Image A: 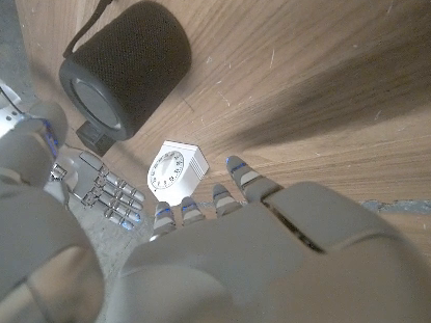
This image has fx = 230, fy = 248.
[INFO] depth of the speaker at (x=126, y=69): 185 millimeters.
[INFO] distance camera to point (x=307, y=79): 194 millimeters.
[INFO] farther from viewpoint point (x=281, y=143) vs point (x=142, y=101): Point (x=281, y=143).
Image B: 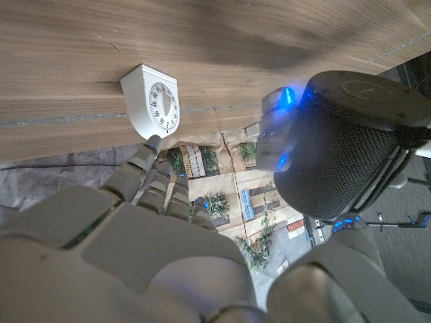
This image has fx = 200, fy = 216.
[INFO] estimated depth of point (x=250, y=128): 996 millimeters.
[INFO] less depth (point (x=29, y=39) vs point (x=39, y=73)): Point (x=29, y=39).
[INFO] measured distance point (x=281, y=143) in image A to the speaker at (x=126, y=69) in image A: 171 millimeters.
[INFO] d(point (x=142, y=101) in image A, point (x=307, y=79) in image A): 138 millimeters.
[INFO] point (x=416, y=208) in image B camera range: 1852 millimeters.
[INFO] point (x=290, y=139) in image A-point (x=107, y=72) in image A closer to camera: Point (x=107, y=72) in image A.
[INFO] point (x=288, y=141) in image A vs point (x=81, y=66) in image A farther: Point (x=288, y=141) in image A.
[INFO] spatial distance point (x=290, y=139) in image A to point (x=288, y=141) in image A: 3 millimeters.
